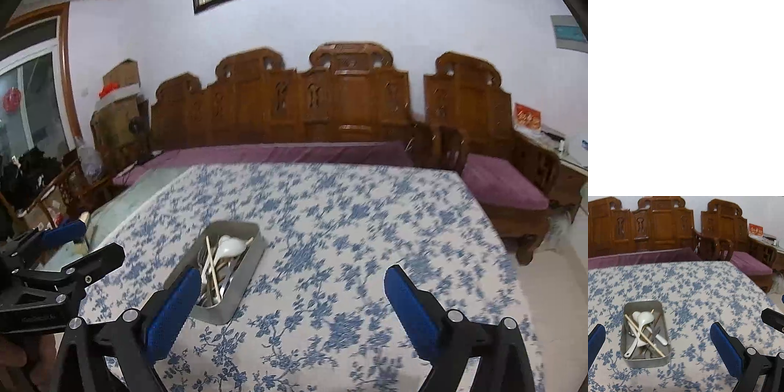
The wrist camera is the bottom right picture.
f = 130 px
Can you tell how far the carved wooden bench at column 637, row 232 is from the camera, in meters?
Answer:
1.204 meters.
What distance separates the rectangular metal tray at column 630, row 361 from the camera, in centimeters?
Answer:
25.0 centimeters.
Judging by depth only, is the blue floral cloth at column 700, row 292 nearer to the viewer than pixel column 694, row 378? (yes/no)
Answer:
No.
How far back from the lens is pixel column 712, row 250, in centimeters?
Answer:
98.5 centimeters.
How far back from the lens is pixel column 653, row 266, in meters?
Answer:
0.747 meters.
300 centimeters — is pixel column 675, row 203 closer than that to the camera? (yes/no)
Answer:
Yes.
